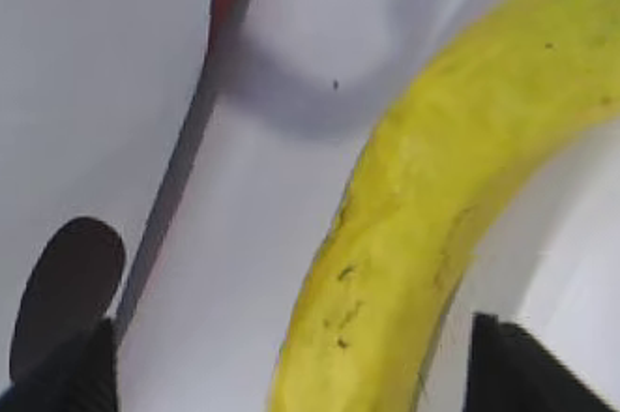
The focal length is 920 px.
how much do we shift the wrist sideways to center the fingers on the banana at (478, 206)
Best guess: 44 millimeters right.
How far back from the lens is the banana at (478, 206)?
It's 203 millimeters away.
